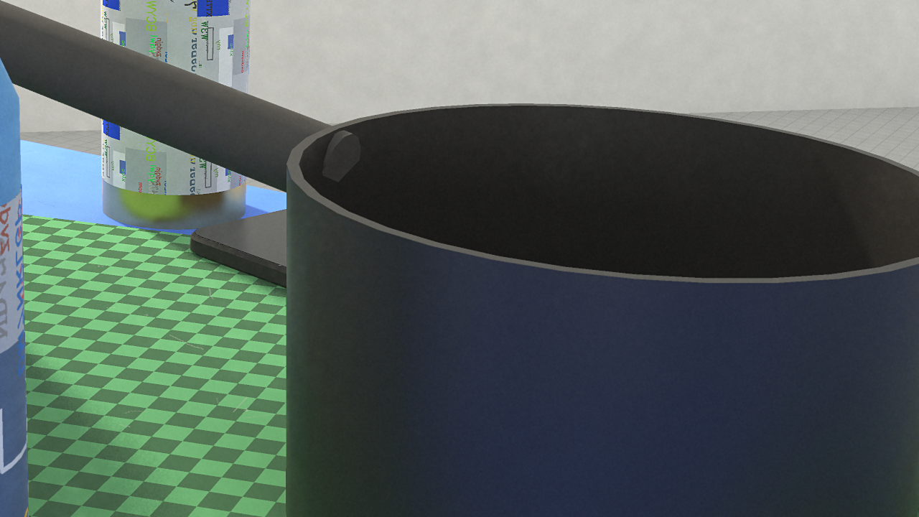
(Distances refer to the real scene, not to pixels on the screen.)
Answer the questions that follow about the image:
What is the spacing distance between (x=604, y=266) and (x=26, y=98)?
11.080ft

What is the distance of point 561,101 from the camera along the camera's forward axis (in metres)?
4.218

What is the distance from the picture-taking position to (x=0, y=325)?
1.020ft

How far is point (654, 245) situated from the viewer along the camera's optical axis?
0.490 m

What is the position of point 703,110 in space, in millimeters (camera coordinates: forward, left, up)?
(4394, -671, 406)

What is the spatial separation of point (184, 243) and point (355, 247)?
30.4 cm

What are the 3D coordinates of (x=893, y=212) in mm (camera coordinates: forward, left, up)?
(433, -118, 13)

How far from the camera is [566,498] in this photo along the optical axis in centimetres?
33.9

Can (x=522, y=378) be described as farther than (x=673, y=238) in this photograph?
No

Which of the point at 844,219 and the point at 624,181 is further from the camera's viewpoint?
the point at 624,181

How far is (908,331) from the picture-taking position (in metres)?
0.350

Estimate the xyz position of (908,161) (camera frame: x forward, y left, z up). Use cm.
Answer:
(397.6, -111.9, 24.1)

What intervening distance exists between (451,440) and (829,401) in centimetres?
8.1

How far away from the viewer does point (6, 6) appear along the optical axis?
468 millimetres

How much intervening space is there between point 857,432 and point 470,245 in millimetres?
164

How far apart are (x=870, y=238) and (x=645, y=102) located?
12.844ft

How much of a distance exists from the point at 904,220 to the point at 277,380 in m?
0.202

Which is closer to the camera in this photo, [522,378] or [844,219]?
[522,378]

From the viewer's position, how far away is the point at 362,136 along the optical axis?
0.445m

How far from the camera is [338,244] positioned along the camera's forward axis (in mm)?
356

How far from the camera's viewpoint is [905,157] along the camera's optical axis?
4020 millimetres

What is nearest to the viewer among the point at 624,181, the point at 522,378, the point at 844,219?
the point at 522,378

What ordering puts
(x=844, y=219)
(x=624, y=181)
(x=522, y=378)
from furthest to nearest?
(x=624, y=181), (x=844, y=219), (x=522, y=378)
